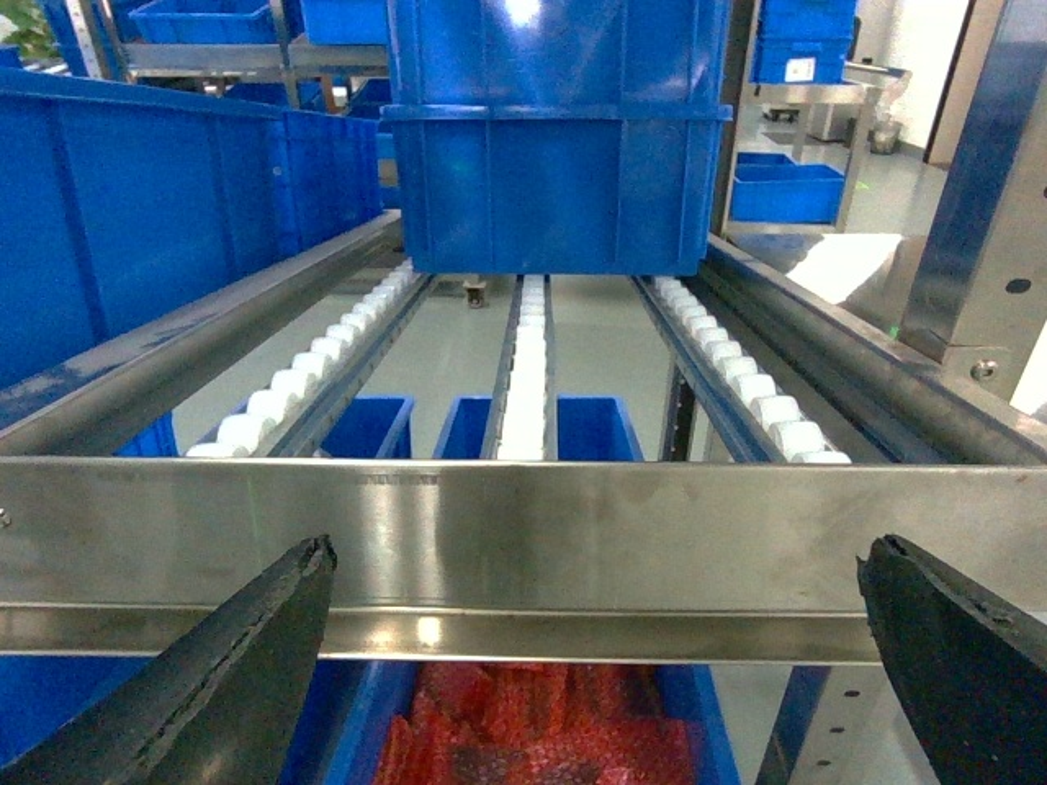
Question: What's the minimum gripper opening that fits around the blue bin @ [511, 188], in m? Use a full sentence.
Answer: The width of the blue bin @ [511, 188] is 0.163 metres.

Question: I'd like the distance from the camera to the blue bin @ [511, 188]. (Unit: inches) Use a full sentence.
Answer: The blue bin @ [511, 188] appears at a camera distance of 26.8 inches.

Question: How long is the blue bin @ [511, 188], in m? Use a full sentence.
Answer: The object referred to as the blue bin @ [511, 188] is roughly 0.322 metres long.

